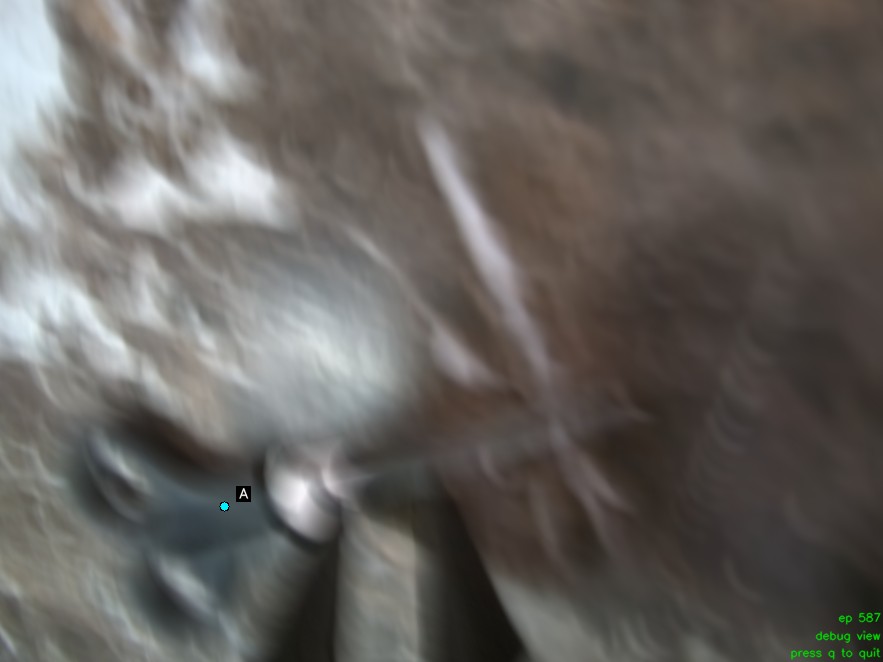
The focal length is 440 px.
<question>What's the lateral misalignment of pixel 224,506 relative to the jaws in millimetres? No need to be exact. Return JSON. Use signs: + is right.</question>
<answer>{"right_mm": -39}</answer>
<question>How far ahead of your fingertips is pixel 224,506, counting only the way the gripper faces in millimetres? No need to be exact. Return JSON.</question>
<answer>{"result_mm": 12}</answer>
